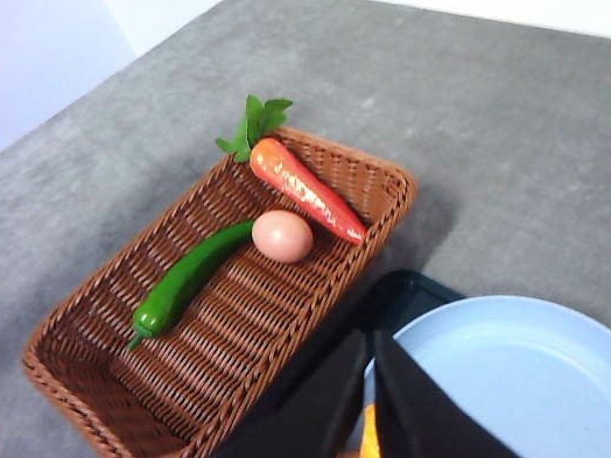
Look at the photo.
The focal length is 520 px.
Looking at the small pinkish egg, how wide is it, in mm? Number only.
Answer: 54
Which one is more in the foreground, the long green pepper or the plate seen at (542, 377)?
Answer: plate
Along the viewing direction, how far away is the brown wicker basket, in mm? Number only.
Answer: 396
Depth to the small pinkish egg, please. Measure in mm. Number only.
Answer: 435
